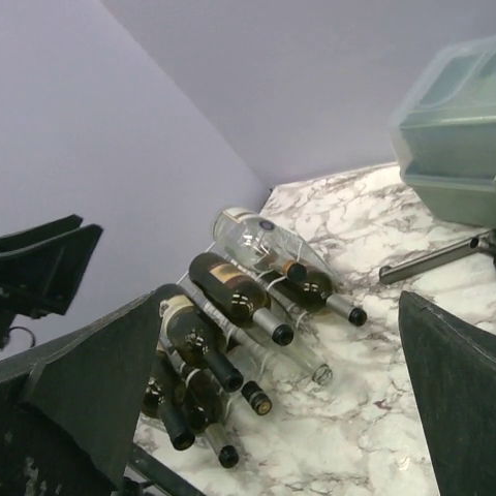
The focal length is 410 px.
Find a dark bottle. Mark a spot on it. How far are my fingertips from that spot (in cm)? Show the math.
Where the fingertips would meet: at (277, 304), depth ~ 14.9 cm
Dark bottle: at (236, 295), depth ~ 60.9 cm
Ahead = object depth - fingertip depth = 60.9 - 14.9 = 46.0 cm
Right of the fingertips ~ -8.0 cm
Down from the fingertips ~ 4.7 cm
Total distance = sqrt(ahead**2 + right**2 + down**2) = sqrt(46.0**2 + (-8.0)**2 + 4.7**2) = 46.9 cm
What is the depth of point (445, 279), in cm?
61.6
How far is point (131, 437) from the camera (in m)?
0.124
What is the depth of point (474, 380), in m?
0.087
